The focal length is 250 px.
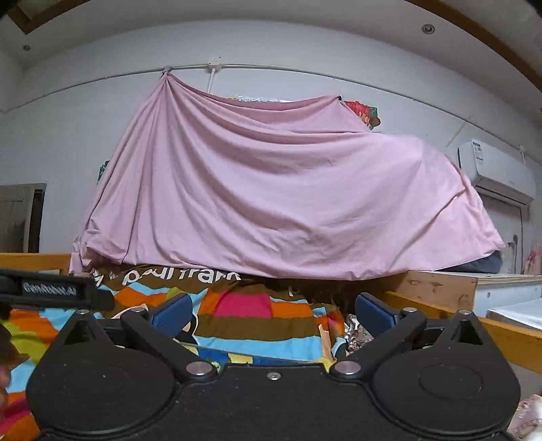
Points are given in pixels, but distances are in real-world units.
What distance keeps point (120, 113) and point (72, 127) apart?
389 millimetres

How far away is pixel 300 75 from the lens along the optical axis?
3.873 feet

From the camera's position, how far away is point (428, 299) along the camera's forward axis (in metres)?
0.51

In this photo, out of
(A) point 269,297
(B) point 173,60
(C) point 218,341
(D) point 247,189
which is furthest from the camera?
(B) point 173,60

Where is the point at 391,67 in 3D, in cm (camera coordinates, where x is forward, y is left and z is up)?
(121.1, -73.6, 104.4)

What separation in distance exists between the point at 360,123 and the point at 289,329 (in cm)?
100.0

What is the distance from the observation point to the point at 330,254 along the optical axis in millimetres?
711

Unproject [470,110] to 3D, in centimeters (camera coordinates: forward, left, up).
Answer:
(123.8, -141.1, 88.5)

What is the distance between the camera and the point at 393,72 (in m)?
1.21

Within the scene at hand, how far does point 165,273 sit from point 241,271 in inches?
9.10

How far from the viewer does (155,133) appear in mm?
1015

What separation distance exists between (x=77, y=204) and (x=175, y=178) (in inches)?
27.43

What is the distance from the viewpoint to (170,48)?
1.15m

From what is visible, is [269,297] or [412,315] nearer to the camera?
[412,315]

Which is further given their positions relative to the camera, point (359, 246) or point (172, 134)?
point (172, 134)

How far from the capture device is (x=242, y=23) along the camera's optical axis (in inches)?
46.07

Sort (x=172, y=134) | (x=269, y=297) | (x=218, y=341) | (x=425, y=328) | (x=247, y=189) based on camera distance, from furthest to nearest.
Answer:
1. (x=172, y=134)
2. (x=247, y=189)
3. (x=269, y=297)
4. (x=218, y=341)
5. (x=425, y=328)

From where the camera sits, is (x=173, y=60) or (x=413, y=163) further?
(x=173, y=60)

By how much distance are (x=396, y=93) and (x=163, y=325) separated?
5.280ft

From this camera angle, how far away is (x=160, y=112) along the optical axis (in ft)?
3.40

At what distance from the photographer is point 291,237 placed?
737mm

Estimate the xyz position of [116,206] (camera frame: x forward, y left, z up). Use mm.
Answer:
(871, 628, 112)

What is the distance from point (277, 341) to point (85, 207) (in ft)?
3.90
